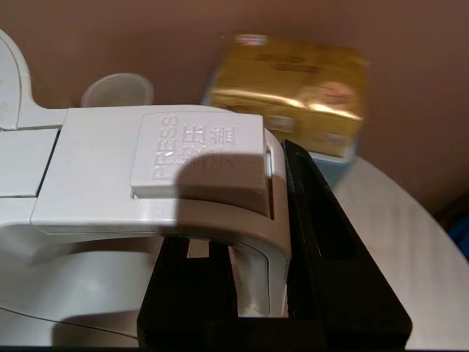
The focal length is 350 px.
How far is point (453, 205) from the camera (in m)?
0.717
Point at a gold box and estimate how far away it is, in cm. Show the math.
Position in the image: (291, 81)
Opposite edges: (215, 76), (363, 106)
Size in pixels = sqrt((363 - 215)^2 + (106 - 76)^2) = 151 px
True size ≈ 12.9 cm
Depth = focal length * true size / size in pixels = 350 * 12.9 / 151 = 29.9 cm
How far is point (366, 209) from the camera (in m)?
0.402
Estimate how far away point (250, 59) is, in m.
0.317
